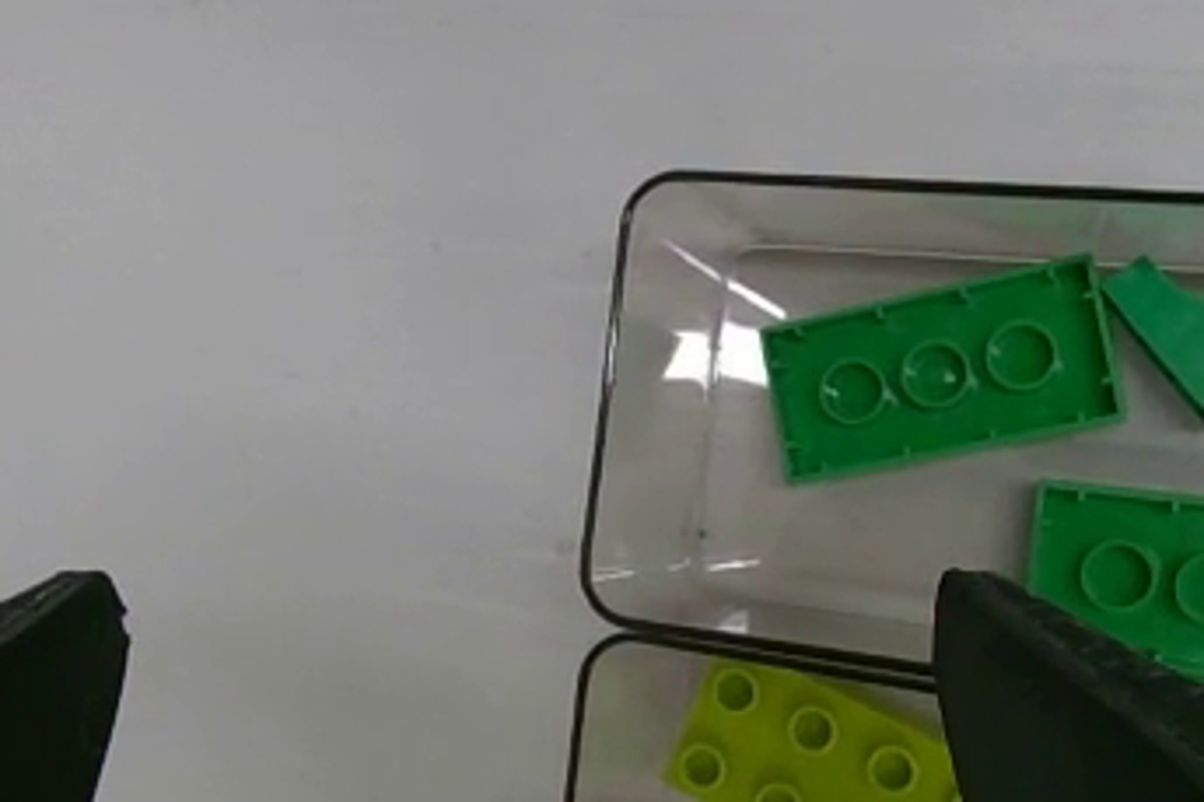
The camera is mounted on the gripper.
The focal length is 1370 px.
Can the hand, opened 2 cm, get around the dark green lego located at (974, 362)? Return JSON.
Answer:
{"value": false}
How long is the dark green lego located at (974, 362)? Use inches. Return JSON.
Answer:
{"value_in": 2.5}
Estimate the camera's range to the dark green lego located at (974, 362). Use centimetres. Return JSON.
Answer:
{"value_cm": 25.8}
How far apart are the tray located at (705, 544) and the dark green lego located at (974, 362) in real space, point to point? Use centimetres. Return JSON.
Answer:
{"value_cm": 6.6}
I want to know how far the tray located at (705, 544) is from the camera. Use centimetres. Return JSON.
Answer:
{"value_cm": 28.5}
